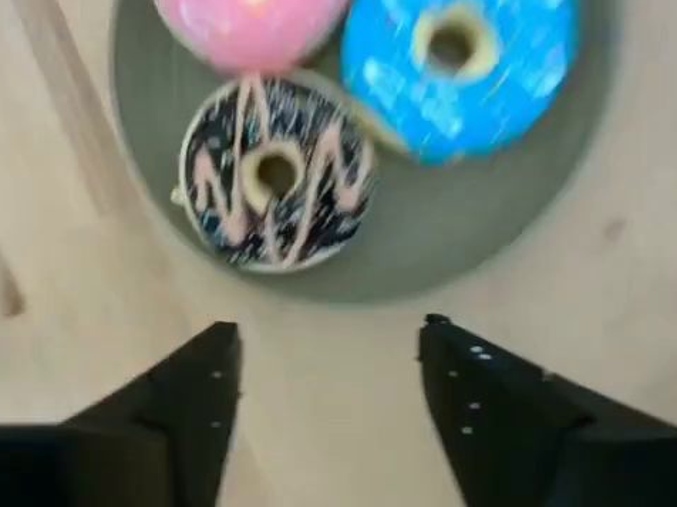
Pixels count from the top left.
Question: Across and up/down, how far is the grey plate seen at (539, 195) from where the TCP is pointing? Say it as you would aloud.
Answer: right nine centimetres, then up one centimetre

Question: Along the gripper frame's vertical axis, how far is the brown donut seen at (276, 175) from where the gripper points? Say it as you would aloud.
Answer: up two centimetres

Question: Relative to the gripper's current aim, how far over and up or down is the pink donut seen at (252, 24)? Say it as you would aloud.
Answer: left two centimetres, then up eight centimetres

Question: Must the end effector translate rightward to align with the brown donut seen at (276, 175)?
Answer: nope

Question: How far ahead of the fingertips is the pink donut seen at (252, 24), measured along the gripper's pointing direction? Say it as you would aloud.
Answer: ten centimetres

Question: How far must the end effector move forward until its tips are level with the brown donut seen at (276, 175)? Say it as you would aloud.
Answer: nine centimetres

